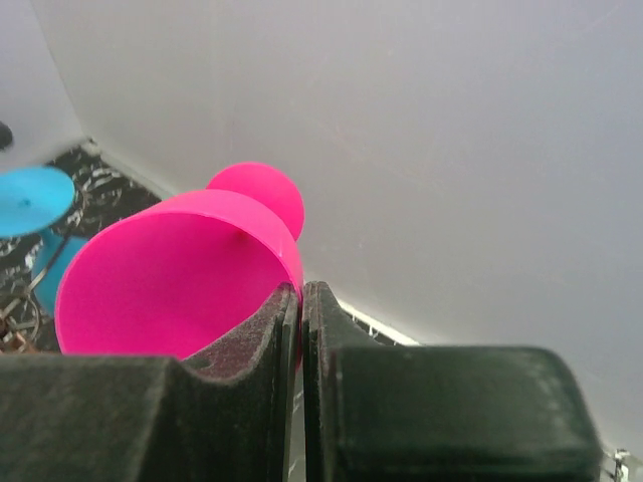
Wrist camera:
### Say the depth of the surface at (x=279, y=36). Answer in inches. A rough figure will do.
18 inches.

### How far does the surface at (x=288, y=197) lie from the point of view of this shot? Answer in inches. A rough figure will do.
11 inches.

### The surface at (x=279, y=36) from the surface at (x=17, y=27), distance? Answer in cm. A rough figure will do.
50 centimeters.

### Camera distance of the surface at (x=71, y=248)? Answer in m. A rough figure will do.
0.36 meters.

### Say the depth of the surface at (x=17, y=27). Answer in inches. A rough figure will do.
26 inches.

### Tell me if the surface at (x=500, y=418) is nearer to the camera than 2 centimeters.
No.

